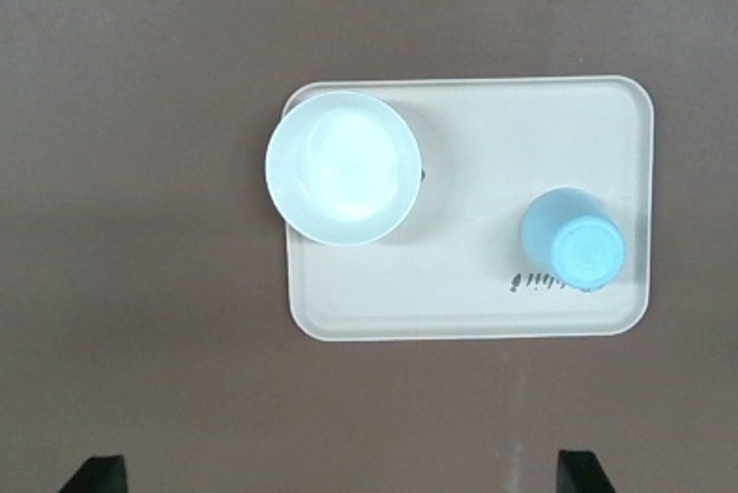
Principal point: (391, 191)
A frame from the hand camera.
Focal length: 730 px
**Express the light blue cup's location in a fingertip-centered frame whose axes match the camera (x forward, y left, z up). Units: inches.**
(14.2, -5.6, 1.1)

